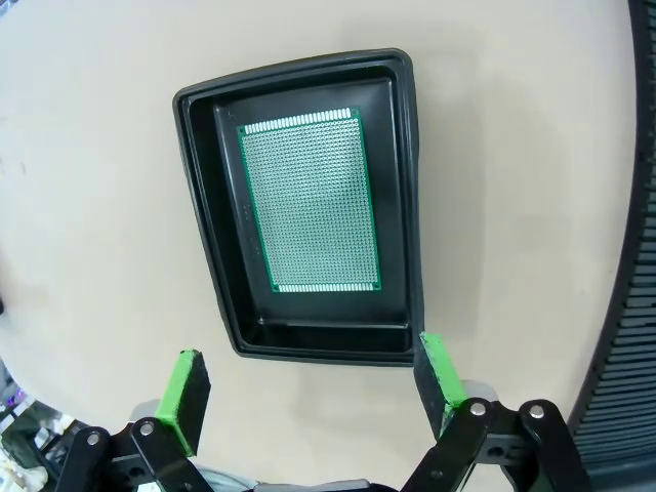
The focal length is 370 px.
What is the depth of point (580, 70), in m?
0.16
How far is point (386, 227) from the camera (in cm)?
22.7
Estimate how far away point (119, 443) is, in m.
0.09
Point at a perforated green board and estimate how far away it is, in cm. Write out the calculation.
Position in the image: (312, 200)
Edge pixels: (298, 117), (323, 292)
Apparent span = √((323 − 298)² + (292 − 117)²) = 177 px
Actual span ≈ 11.8 cm
Depth = focal length × actual span ÷ apparent span = 370 × 11.8 ÷ 177 = 24.7 cm
